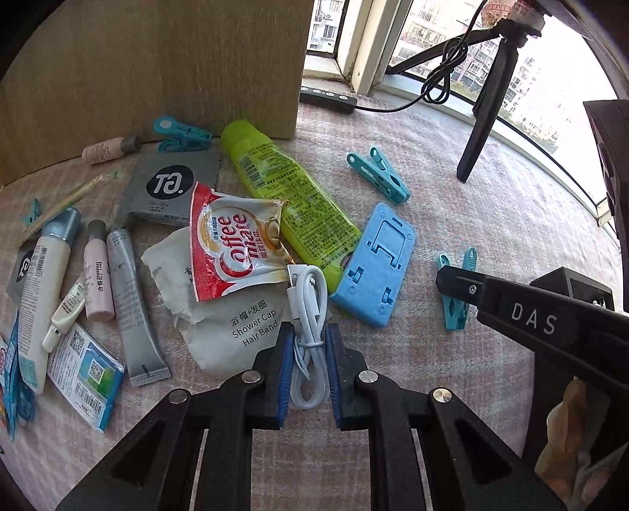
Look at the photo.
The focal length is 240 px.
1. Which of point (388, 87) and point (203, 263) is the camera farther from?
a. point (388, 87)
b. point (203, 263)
a.
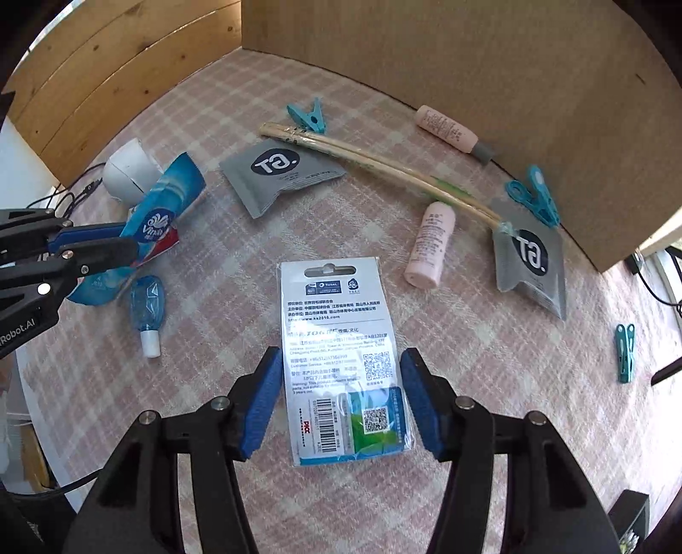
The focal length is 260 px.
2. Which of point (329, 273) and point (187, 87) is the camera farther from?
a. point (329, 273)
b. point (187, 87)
b.
